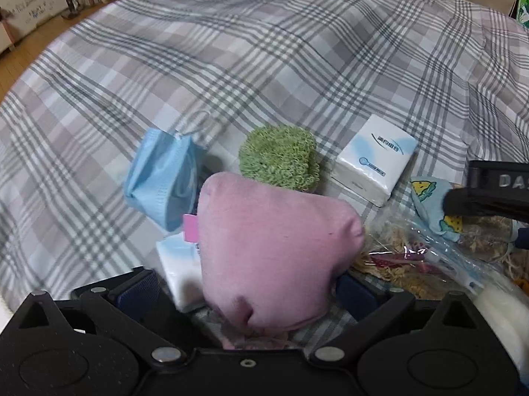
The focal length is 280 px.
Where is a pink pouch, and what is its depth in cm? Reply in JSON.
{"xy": [276, 251], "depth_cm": 11.1}
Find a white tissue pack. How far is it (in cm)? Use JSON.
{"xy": [182, 267], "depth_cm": 17.2}
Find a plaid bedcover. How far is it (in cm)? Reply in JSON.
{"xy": [247, 59], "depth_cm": 27.0}
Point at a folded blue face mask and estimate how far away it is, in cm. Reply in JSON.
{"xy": [162, 178], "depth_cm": 18.5}
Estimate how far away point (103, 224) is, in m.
0.218
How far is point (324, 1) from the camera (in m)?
0.304
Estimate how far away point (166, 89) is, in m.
0.257
